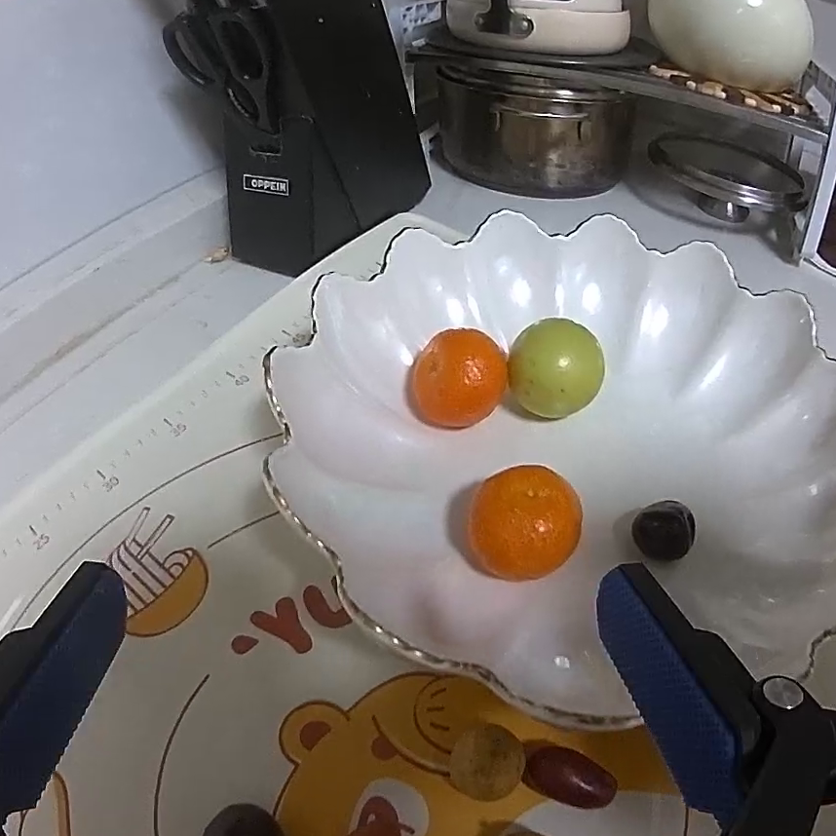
**Question:** A person stands in front of the camera, facing it. Which of their hands, right or left, is farther from the red date-like fruit at (x=571, y=774)?
**Answer:** right

**Question:** If a robot cleared objects in order of distance from the camera, nearest first, would the brownish ball be cleared before the green fruit at (x=556, y=366)?
**Answer:** yes

**Question:** With left and right reversed by mistake, which of the brownish ball or the black knife block at (x=316, y=128) would be picked as 'the one on the left'?
**Answer:** the brownish ball

**Question:** A horizontal scan of the image sees the small dark fruit at (x=664, y=530) before the orange mandarin at (x=459, y=379). At which edge, right or left, does the scan finish?
**Answer:** left

**Question:** For the sentence 'the green fruit at (x=556, y=366) is ___ than the brownish ball', which word would give a wrong statement, bigger or smaller?
**Answer:** smaller

**Question:** Which vertical edge of the picture, right or left, is furthest from the red date-like fruit at (x=571, y=774)?
**Answer:** left

